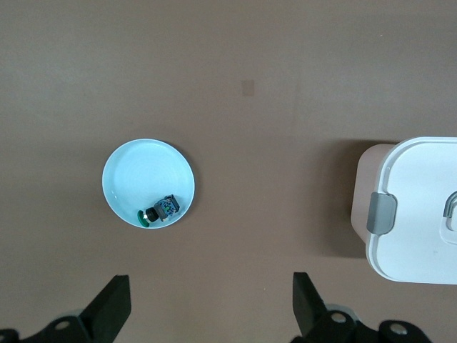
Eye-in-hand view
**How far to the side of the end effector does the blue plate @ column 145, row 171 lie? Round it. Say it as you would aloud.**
Sixteen centimetres left.

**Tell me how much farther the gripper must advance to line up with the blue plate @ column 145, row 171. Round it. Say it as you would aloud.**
Forty centimetres.

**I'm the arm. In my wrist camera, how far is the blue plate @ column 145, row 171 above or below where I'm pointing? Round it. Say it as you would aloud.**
Three centimetres up.

